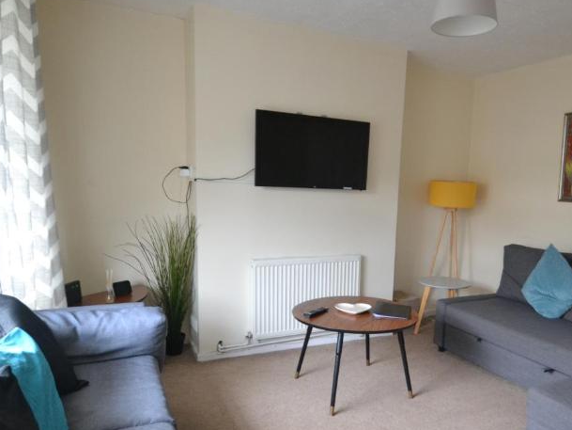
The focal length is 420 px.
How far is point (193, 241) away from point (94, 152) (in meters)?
0.98

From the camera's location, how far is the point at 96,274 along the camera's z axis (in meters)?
3.58

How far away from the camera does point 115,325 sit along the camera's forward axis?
2.49m

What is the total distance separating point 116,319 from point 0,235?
28.8 inches

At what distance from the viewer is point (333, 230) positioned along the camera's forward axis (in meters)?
3.70

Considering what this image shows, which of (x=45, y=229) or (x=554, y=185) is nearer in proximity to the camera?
(x=45, y=229)

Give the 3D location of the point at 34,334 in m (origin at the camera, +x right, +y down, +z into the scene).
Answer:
(-1.06, 0.52, 2.03)

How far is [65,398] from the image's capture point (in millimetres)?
2052

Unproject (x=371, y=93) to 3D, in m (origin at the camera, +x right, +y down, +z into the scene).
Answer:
(0.77, -1.06, 3.67)

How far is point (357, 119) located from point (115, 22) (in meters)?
1.97

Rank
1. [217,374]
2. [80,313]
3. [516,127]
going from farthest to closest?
[516,127] > [217,374] > [80,313]

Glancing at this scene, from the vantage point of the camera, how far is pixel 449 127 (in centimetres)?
439

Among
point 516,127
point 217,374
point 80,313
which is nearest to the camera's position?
point 80,313

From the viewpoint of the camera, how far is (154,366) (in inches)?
94.3

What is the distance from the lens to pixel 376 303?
3.00 m

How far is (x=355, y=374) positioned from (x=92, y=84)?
9.53 ft

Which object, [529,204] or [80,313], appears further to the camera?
[529,204]

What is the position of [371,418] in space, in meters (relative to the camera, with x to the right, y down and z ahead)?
(0.53, 1.24, 2.47)

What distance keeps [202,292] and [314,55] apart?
2.08m

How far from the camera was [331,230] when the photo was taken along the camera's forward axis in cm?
370

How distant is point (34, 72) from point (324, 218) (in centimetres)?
216

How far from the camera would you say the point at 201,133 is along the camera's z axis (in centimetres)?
333
